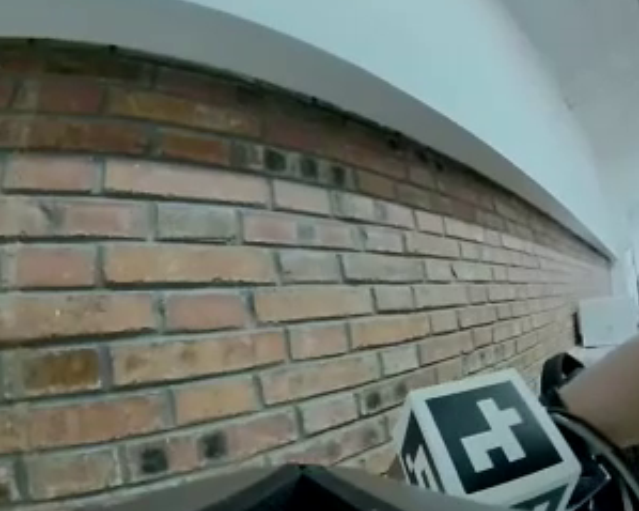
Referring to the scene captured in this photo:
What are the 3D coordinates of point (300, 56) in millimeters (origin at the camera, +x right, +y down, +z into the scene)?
(-24, -290, 446)

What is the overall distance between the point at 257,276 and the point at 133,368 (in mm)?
208

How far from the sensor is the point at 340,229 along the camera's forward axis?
576 millimetres

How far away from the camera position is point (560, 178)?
1279mm

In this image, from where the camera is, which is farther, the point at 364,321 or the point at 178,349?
the point at 364,321

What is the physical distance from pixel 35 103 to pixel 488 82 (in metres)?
1.059

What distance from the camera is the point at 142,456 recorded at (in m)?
0.294

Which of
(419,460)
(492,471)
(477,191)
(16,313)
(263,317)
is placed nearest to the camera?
(492,471)

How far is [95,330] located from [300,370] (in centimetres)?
28.5

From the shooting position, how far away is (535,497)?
0.102 m

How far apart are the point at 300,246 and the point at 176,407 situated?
29.8 cm

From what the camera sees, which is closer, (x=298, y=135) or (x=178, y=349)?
(x=178, y=349)

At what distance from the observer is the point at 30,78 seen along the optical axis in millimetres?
321

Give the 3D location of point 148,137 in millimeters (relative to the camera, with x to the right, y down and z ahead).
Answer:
(-229, -168, 406)

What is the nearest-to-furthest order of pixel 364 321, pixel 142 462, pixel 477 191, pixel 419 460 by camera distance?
pixel 419 460 → pixel 142 462 → pixel 364 321 → pixel 477 191

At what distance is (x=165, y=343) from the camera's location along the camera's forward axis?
0.352 meters

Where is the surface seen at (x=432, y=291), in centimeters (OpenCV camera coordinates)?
(25.4, 7.6, 70.4)

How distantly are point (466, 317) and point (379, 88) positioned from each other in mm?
567

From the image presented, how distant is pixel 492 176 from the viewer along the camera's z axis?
3.027ft

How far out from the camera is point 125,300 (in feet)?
1.106

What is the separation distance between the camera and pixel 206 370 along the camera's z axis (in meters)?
0.372

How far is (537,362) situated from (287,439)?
1096 millimetres

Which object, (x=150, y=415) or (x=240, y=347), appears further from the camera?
(x=240, y=347)
